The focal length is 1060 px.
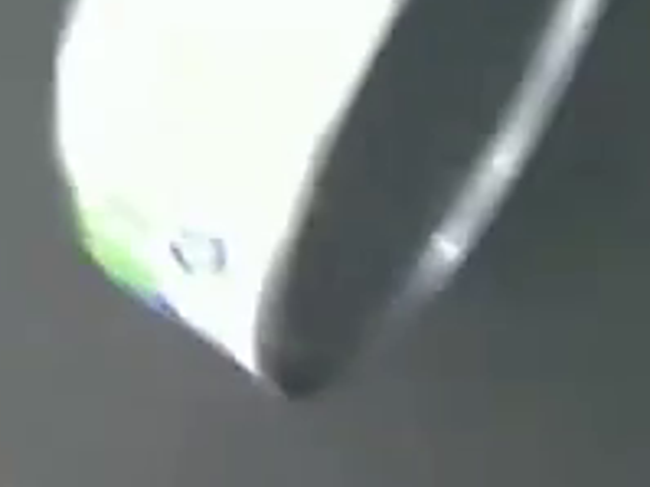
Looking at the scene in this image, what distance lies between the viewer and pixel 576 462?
18.4 centimetres

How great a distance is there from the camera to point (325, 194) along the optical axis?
109 mm

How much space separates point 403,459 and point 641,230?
5.8 centimetres

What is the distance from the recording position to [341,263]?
12.2 cm

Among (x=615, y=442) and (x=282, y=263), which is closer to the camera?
(x=282, y=263)

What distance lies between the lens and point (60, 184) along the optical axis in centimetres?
21.7

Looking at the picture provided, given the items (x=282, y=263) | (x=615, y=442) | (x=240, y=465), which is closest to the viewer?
(x=282, y=263)

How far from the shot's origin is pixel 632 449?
7.12 inches

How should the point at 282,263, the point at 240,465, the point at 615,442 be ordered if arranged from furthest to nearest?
the point at 240,465
the point at 615,442
the point at 282,263

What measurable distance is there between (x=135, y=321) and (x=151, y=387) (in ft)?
0.046

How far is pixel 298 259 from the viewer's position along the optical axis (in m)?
0.112

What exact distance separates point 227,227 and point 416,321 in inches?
3.47

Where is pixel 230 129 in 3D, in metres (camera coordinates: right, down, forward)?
(-0.010, -0.011, 0.106)

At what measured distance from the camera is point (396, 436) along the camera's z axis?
0.643ft

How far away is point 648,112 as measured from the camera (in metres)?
0.174

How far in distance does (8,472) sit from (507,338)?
120mm

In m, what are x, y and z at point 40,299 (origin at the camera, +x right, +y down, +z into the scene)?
(-0.062, 0.012, 0.224)

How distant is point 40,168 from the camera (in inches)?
8.62

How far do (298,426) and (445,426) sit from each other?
0.094 ft

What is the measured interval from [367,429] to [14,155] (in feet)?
0.309

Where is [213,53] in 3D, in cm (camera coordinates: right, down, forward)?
(-1.1, -1.8, 10.5)

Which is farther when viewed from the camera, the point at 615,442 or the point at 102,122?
the point at 615,442
